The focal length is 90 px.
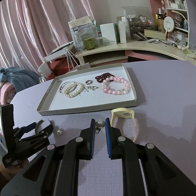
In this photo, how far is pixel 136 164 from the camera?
47mm

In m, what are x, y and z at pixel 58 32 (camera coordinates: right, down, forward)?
(-0.414, -0.681, 0.732)

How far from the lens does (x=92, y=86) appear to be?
0.302 metres

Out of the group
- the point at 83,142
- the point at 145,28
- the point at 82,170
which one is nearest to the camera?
the point at 83,142

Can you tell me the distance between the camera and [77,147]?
68 mm

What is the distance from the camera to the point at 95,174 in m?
0.130

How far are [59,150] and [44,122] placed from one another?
224 mm

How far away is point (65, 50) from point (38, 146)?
62.4 cm

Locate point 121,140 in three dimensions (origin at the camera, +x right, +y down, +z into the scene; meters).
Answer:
(0.021, 0.038, 0.075)

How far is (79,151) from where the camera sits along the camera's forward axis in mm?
67

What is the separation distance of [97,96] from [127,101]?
0.098 metres

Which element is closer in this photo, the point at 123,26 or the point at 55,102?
the point at 55,102

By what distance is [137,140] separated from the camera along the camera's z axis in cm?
15.8

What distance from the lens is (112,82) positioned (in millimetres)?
298

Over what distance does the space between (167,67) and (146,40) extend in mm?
537

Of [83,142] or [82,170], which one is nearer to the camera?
[83,142]

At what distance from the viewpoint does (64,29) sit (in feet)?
2.438
